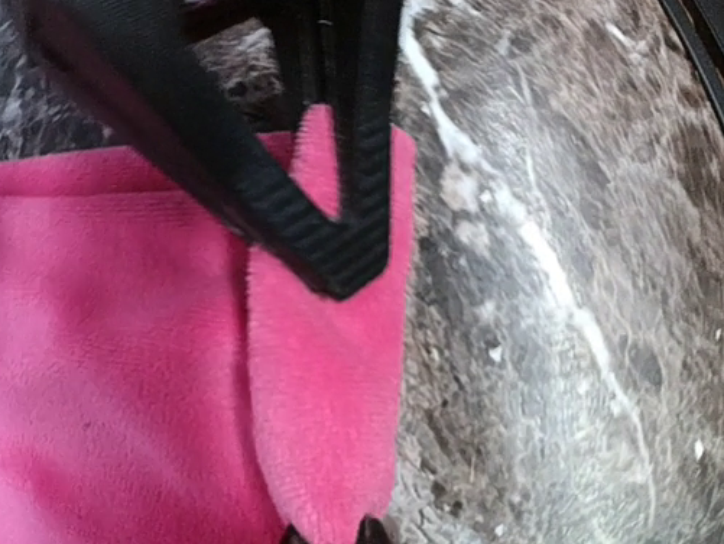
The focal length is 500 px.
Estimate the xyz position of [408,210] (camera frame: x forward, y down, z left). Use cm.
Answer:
(12.6, -1.6, -1.2)

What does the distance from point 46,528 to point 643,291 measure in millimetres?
181

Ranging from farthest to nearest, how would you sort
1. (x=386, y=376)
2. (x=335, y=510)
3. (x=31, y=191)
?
1. (x=31, y=191)
2. (x=386, y=376)
3. (x=335, y=510)

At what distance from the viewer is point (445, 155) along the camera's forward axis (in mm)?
135

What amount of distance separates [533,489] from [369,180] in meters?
0.09

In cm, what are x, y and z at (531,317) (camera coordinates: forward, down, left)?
(12.6, 1.2, -4.5)

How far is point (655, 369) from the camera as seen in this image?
4.76 inches

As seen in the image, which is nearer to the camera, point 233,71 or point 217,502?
point 217,502

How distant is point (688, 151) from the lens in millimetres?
131

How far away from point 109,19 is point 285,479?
3.03 inches

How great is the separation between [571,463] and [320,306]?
0.08 metres

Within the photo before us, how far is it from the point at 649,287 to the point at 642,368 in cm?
2.3

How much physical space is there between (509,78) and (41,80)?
0.17 metres

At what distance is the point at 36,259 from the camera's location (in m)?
0.12

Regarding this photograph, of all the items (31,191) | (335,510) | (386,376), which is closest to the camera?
(335,510)

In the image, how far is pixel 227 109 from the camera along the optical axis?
6.6cm

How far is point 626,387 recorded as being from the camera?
0.396 feet

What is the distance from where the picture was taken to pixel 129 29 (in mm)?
52

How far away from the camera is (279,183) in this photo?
7.9cm

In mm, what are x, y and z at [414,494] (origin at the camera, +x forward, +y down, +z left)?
(119, 57, -14)

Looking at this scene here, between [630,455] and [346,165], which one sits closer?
[346,165]

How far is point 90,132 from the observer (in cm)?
14.4

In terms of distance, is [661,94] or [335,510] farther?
[661,94]
